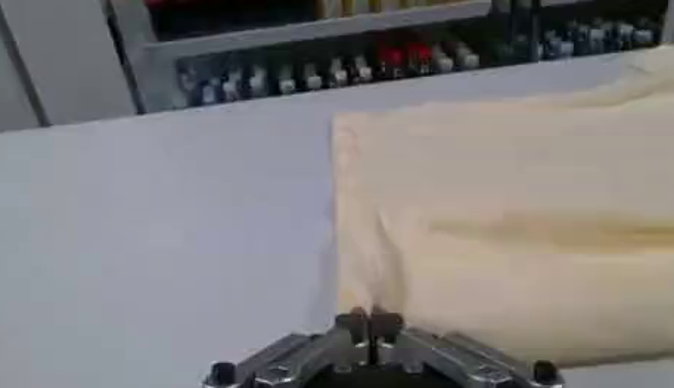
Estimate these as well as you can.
### Tell me if pixel x=204, y=65 is nearer to the camera than 920 mm.
no

### Looking at this photo, is pixel x=365, y=96 or pixel x=152, y=236 farther from where the picture was taken?
It's pixel x=365, y=96.

### Next: depth of pixel x=56, y=30 minus depth of pixel x=151, y=313.
Just about 1512 mm.

